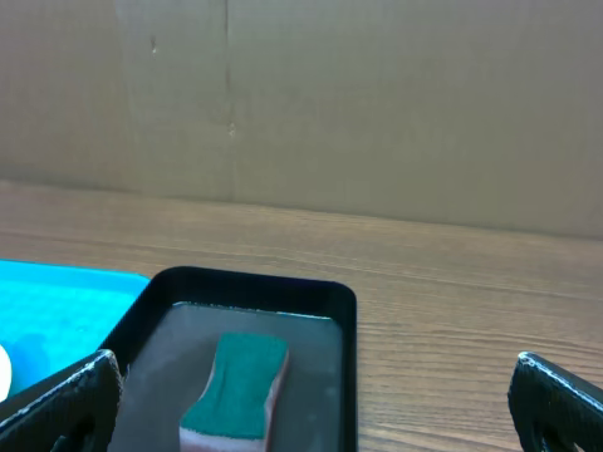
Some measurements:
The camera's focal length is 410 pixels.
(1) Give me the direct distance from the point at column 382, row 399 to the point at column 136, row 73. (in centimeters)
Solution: 51.8cm
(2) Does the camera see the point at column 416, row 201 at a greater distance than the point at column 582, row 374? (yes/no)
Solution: yes
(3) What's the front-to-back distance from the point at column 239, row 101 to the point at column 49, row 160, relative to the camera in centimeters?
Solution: 8.8cm
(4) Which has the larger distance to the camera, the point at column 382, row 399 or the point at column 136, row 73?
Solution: the point at column 136, row 73
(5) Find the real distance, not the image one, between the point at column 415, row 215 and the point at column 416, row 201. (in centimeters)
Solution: 2.3cm
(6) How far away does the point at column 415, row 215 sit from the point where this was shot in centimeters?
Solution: 61.1cm
